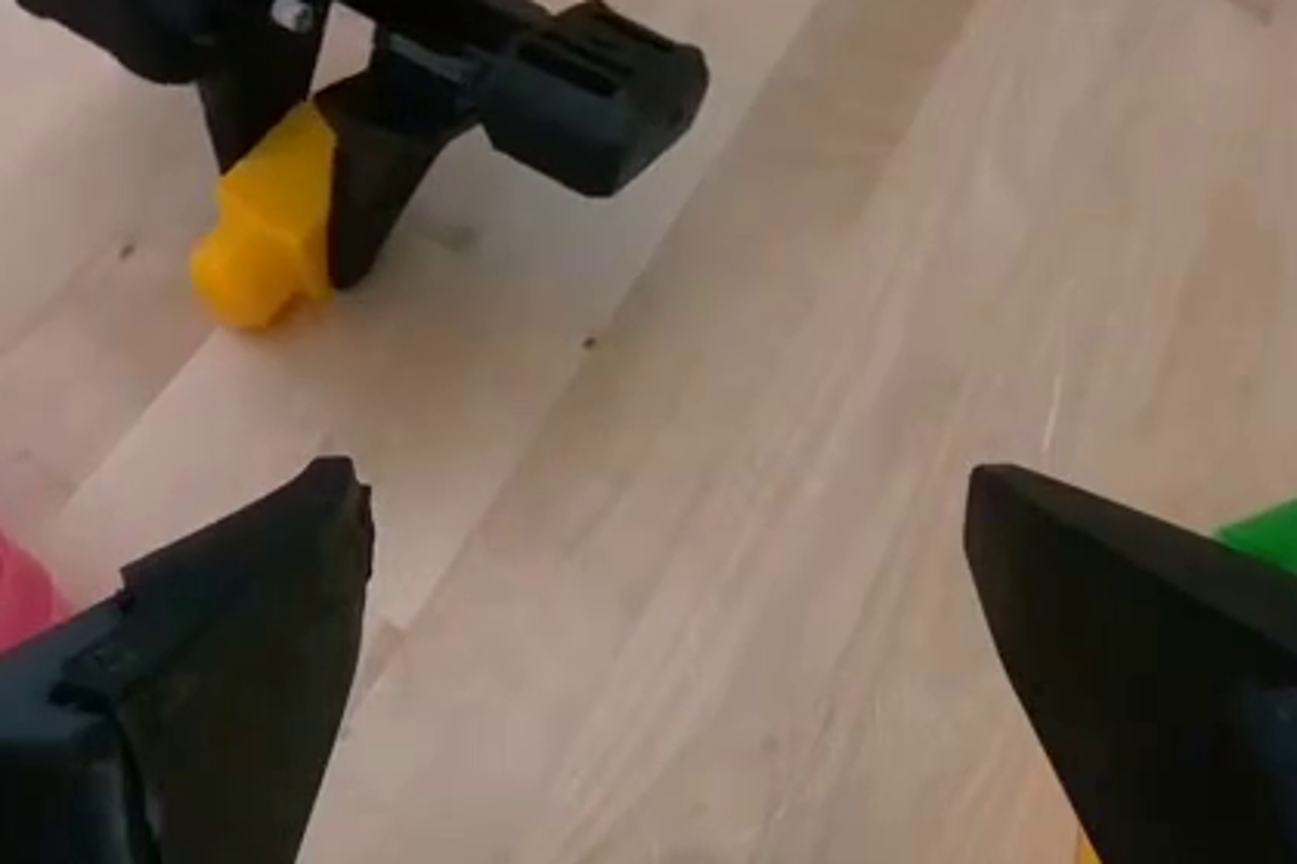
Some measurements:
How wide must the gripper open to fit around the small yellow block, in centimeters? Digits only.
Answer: 3.0
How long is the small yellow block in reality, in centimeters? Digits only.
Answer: 5.3
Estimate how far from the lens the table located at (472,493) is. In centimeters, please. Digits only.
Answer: 26.5
